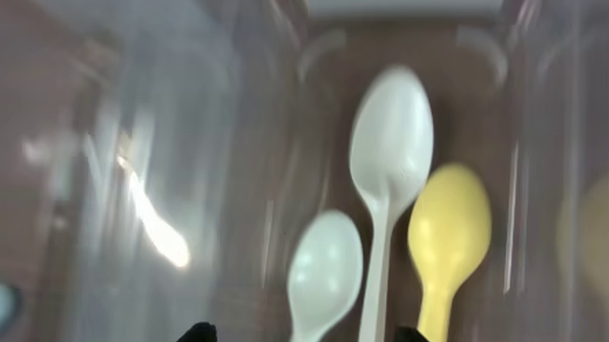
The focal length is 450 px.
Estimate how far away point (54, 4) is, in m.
0.290
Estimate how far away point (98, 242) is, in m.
0.252
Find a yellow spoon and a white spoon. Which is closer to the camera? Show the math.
Yellow spoon: pixel (450, 225), depth ≈ 17.9 cm
White spoon: pixel (327, 260), depth ≈ 20.5 cm
Compare the depths: 17.9 < 20.5
Closer: yellow spoon
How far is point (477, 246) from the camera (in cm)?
17.7
